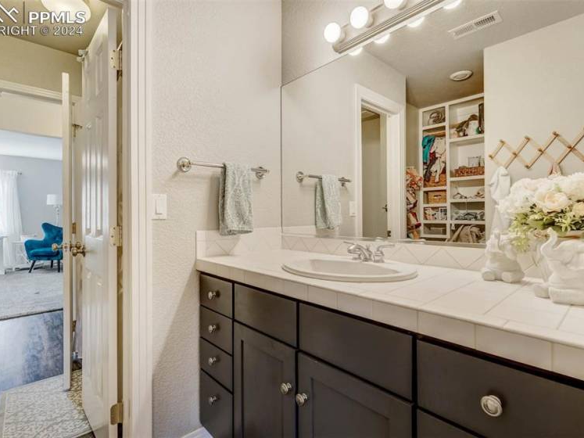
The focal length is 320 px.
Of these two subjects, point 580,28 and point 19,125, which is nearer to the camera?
point 580,28

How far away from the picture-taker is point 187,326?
1500mm

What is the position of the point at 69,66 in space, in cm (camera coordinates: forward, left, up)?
(243, 175, 120)

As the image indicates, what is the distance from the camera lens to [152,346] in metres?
1.38

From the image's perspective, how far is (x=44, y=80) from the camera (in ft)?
7.62

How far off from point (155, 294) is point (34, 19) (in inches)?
81.0

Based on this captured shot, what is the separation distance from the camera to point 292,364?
1.05 m

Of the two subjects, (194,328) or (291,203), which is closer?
(194,328)

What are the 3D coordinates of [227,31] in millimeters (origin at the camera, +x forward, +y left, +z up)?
(1690, 350, 1006)

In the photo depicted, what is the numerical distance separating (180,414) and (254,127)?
60.1 inches

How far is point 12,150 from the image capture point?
602cm

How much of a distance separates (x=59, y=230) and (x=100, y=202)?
608 centimetres

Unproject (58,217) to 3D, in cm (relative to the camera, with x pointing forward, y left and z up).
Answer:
(714, 541, 3)

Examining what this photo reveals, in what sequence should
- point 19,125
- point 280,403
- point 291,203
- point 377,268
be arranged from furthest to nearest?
1. point 19,125
2. point 291,203
3. point 377,268
4. point 280,403

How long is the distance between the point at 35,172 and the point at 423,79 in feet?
27.6

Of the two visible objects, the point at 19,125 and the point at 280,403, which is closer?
the point at 280,403

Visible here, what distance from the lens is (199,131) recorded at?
5.12ft

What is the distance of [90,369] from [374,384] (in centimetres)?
156

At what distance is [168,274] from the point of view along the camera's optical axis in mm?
1432

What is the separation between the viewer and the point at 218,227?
1.62 m

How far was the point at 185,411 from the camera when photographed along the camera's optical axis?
4.87ft

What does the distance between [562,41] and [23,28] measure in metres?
2.99

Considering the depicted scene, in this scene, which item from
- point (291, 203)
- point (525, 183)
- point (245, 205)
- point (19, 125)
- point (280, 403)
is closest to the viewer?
point (525, 183)
